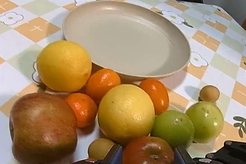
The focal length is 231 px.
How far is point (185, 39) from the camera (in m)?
0.365
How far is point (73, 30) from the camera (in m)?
0.311
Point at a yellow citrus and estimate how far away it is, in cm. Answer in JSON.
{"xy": [126, 113], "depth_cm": 20.0}
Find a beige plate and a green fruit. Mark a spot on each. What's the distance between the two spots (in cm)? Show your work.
Beige plate: pixel (127, 36), depth ≈ 35.9 cm
Green fruit: pixel (172, 128), depth ≈ 21.5 cm
Difference across the image ≈ 13.8 cm
Depth difference = 35.9 − 21.5 = 14.4 cm
Total distance = √(difference across the image² + depth difference²) = √(13.8² + 14.4²) = 19.9 cm
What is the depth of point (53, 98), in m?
0.175
